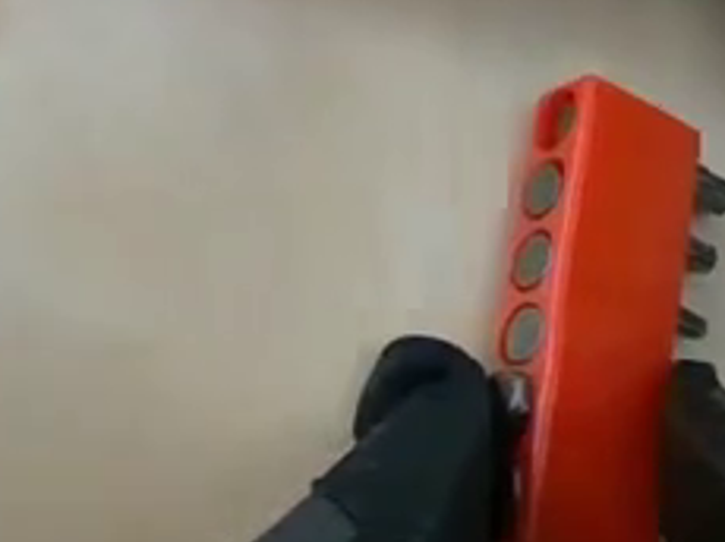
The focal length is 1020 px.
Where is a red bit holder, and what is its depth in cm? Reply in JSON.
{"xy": [600, 285], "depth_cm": 10.0}
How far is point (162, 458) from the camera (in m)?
0.088
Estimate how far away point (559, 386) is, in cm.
9.5
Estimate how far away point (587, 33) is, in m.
0.111
